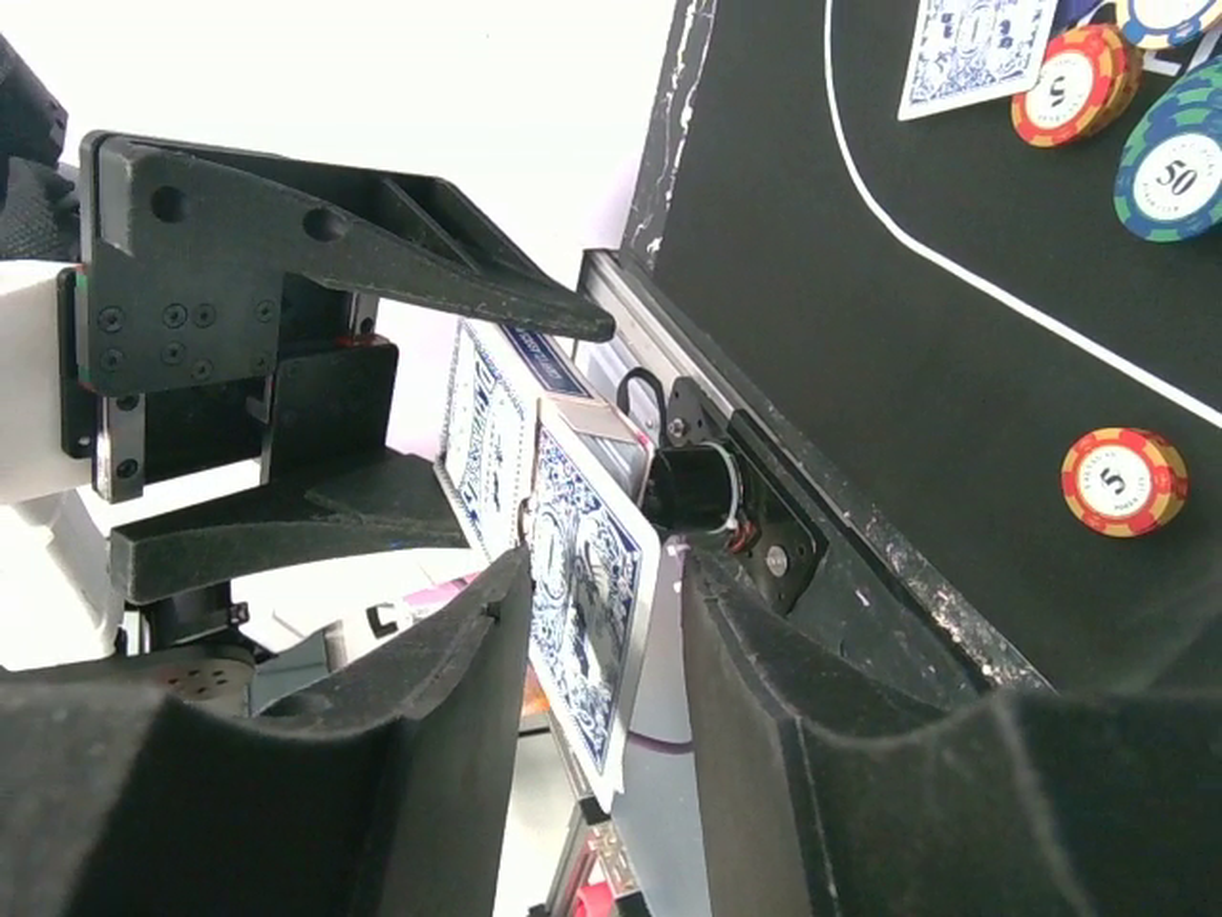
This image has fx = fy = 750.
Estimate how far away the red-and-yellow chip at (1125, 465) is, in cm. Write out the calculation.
True size ≈ 3.9 cm
Endpoints: (1125, 428), (1125, 535)
Size in the image = 535 − 428 = 107 px
Depth = focal length × true size / size in the image = 750 × 3.9 / 107 = 27.3 cm
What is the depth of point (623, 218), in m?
0.691
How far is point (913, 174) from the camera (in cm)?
37.0
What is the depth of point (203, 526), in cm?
20.0
